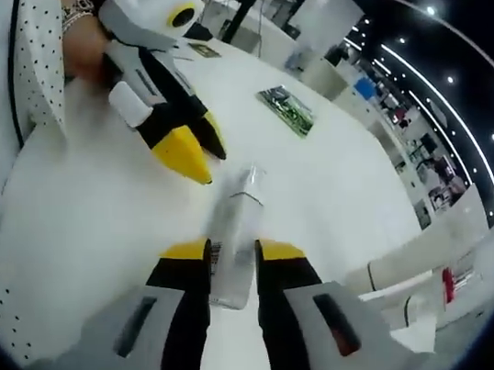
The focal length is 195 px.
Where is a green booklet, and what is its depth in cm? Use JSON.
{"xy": [285, 110], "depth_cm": 38.8}
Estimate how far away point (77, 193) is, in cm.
12.0
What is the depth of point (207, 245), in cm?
10.3
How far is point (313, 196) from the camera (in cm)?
27.7
